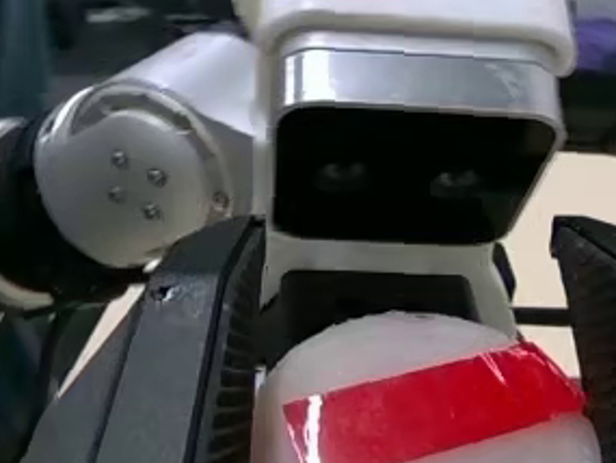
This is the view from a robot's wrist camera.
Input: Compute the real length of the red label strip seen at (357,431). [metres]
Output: ~0.031 metres
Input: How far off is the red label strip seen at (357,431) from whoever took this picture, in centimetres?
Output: ~8.9 centimetres
